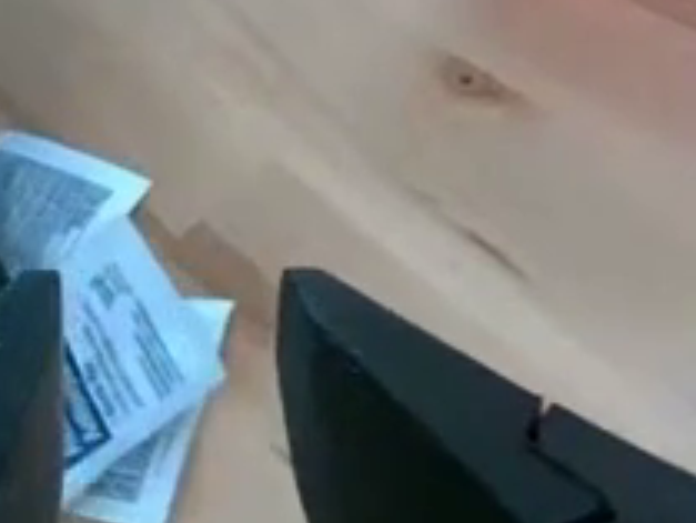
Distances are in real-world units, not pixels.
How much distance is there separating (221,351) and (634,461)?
0.15 m

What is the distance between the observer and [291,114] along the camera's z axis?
24.6cm

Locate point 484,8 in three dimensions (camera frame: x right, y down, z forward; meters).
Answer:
(0.029, -0.056, 0.250)

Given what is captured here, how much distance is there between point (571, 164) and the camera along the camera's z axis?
22.7 centimetres

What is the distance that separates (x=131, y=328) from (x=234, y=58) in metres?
0.07

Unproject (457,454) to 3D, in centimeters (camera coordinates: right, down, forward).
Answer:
(0.7, 1.3, 7.7)

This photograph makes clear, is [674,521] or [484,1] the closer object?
[674,521]

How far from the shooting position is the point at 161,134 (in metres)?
0.25

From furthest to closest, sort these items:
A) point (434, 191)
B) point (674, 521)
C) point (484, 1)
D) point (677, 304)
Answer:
1. point (484, 1)
2. point (434, 191)
3. point (677, 304)
4. point (674, 521)

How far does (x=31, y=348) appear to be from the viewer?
8.5cm

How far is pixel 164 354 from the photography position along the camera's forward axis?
0.22 meters

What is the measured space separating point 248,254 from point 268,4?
69mm

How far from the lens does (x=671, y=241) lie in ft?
0.71

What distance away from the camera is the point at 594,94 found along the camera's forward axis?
0.23 metres

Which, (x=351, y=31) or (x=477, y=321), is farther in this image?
(x=351, y=31)

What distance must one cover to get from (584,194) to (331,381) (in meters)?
0.13

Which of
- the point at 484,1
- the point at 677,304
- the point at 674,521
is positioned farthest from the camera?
the point at 484,1

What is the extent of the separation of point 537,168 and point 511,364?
0.04 m

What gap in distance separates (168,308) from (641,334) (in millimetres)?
88

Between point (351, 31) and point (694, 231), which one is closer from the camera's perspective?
point (694, 231)

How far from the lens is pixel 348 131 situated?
0.789 ft

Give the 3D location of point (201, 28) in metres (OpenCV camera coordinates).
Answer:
(-0.036, -0.057, 0.264)

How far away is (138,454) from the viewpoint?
211 millimetres
